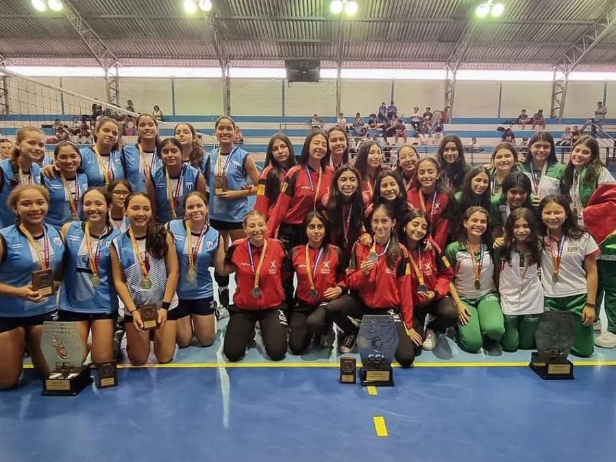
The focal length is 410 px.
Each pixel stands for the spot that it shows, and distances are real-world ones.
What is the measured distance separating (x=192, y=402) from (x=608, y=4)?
19.1 metres

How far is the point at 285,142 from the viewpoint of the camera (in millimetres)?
4152

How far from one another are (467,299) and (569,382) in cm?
102

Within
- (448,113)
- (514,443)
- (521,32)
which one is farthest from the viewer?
(448,113)

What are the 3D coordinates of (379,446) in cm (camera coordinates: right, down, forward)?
(42, 127, 243)

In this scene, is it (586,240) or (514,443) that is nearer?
(514,443)

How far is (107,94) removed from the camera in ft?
63.4

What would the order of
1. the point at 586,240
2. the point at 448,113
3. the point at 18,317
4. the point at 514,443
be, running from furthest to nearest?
the point at 448,113
the point at 586,240
the point at 18,317
the point at 514,443

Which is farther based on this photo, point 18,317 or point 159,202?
point 159,202

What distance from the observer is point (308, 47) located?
1798 cm

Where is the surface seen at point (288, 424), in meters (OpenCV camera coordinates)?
(-0.13, 1.24, 2.64)

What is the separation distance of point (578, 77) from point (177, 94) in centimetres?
2033

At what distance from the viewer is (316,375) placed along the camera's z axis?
3.27 meters

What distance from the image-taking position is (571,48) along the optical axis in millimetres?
17781

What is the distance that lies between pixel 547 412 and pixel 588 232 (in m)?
1.72

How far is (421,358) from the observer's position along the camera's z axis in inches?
143

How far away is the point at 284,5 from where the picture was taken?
14789 millimetres

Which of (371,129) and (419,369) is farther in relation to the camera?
(371,129)

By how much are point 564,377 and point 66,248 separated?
401 centimetres

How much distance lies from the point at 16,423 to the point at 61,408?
0.83 feet

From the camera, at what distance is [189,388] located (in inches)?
121

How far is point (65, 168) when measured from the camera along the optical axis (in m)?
3.58

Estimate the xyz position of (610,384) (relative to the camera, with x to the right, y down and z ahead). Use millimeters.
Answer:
(2315, 1173, 3156)
